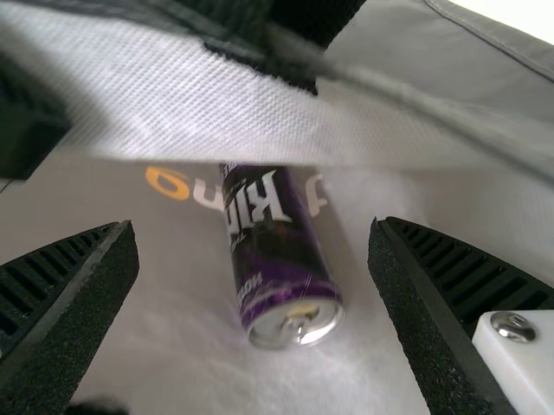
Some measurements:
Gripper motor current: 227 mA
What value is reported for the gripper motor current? The reported gripper motor current is 227 mA.
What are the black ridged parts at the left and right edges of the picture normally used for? They are normally used for gripping and holding objects.
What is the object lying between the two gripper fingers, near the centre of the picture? A purple drink can
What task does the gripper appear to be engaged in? Picking up or placing an item
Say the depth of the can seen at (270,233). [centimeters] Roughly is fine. about 20 centimeters
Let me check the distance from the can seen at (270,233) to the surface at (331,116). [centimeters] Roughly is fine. about 11 centimeters
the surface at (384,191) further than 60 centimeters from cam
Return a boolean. false
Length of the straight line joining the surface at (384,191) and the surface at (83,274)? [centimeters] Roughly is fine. about 26 centimeters
